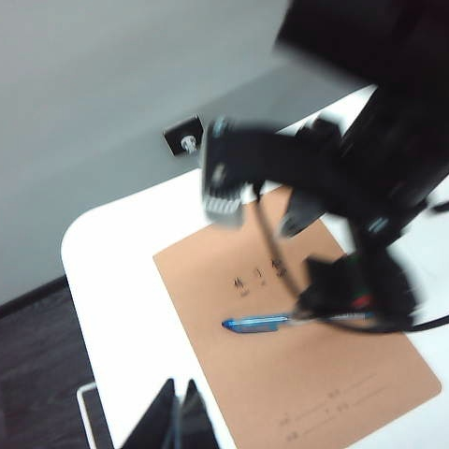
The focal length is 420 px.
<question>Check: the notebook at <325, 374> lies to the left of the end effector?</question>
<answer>no</answer>
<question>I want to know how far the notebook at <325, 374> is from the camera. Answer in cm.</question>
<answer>38.0</answer>
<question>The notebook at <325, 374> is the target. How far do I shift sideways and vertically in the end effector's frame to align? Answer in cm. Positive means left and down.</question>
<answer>-10.1, 22.1</answer>
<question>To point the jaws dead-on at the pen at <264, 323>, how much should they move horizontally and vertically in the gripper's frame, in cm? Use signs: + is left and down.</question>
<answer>-4.9, 20.1</answer>
